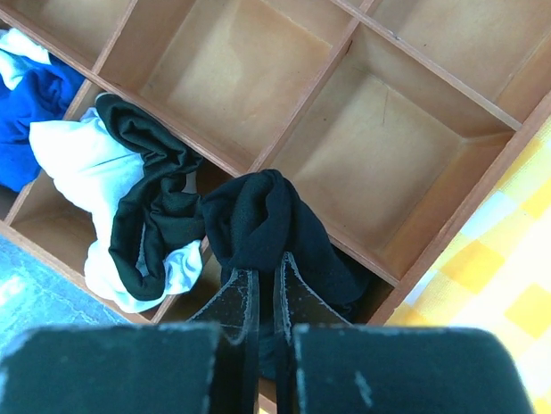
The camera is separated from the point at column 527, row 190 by 18.5 centimeters.
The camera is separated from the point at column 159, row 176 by 15.3 centimeters.
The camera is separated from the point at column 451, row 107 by 16.5 centimeters.
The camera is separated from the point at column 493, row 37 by 18.3 centimeters.
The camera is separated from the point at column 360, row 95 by 19.1 centimeters.
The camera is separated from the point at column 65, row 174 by 15.6 centimeters.
